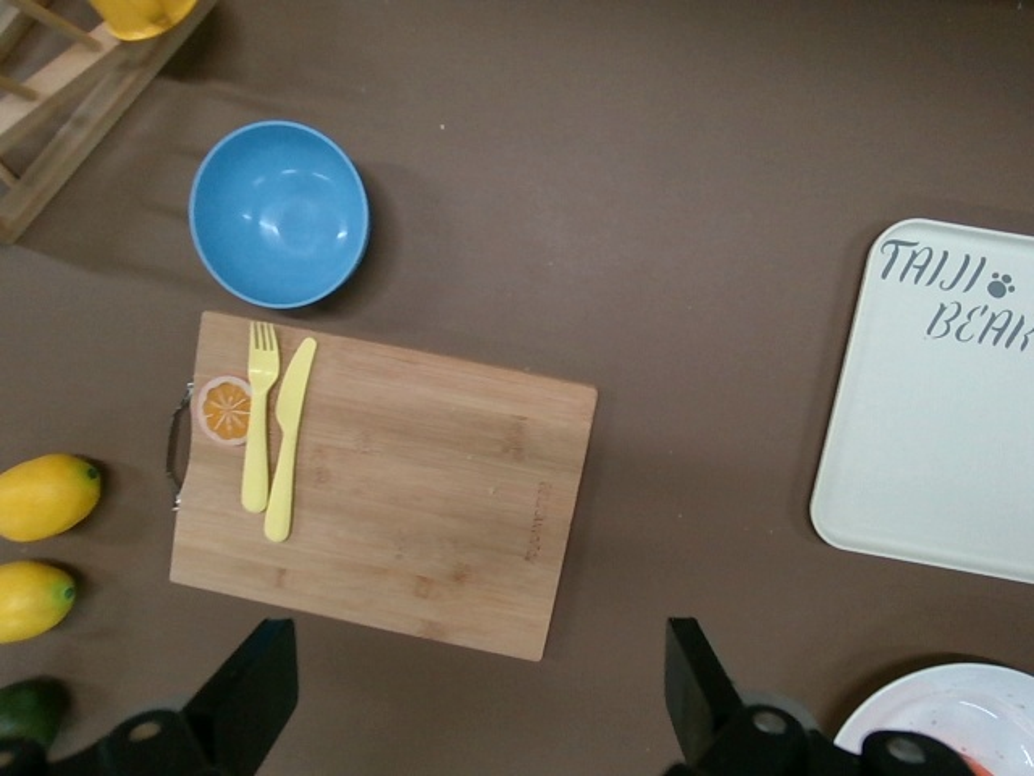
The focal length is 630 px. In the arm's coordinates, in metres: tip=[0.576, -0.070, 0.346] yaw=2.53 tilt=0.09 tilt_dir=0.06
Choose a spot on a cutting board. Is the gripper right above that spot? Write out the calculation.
Cutting board: at (440, 476)
Going straight down, the gripper lands at: (540, 409)
Gap right in the image ≈ -0.084 m
Gap up in the image ≈ -0.054 m
Image right, in the arm's axes = (cos(yaw), sin(yaw)) = (cos(2.53), sin(2.53)) = (-0.819, 0.574)
Image up, in the arm's axes = (-sin(yaw), cos(yaw)) = (-0.574, -0.819)
Move = gap right × image right + gap up × image up = -0.084 × (-0.819, 0.574) + (-0.054) × (-0.574, -0.819) = (0.100, -0.004) m
New position = tip + move = (0.576, -0.070) + (0.100, -0.004) = (0.676, -0.074) m
Length of the move = √(0.100² + (-0.004)²) = 0.100 m
Lined up (within 0.02 m)? 0.100 ≥ 0.02, so no
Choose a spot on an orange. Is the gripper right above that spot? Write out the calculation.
Orange: at (223, 400)
Going straight down, the gripper lands at: (540, 409)
Gap right in the image ≈ -0.264 m
Gap up in the image ≈ 0.012 m
Image right, in the arm's axes = (cos(yaw), sin(yaw)) = (cos(2.53), sin(2.53)) = (-0.819, 0.574)
Image up, in the arm's axes = (-sin(yaw), cos(yaw)) = (-0.574, -0.819)
Move = gap right × image right + gap up × image up = -0.264 × (-0.819, 0.574) + 0.012 × (-0.574, -0.819) = (0.209, -0.161) m
New position = tip + move = (0.576, -0.070) + (0.209, -0.161) = (0.785, -0.231) m
Length of the move = √(0.209² + (-0.161)²) = 0.264 m
Lined up (within 0.02 m)? 0.264 ≥ 0.02, so no
